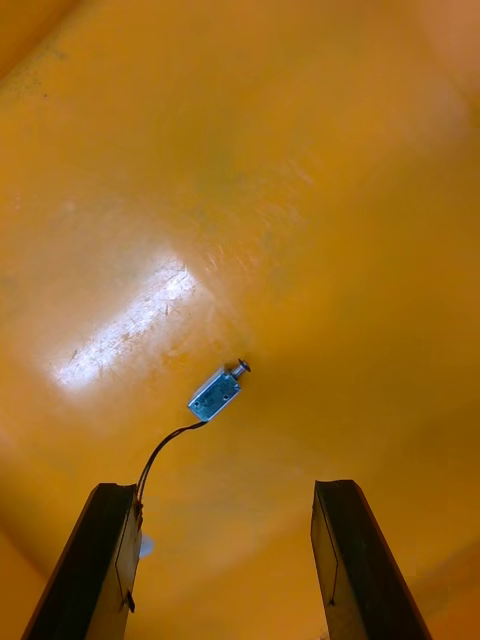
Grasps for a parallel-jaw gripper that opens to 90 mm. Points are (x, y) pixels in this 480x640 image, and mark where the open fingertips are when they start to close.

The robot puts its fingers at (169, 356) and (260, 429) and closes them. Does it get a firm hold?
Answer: Yes

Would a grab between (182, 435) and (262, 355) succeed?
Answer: Yes

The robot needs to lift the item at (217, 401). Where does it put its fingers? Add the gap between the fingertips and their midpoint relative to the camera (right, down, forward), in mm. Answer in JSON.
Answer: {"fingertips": [[187, 362], [244, 419]], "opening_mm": 33, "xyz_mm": [-6, 33, 160]}

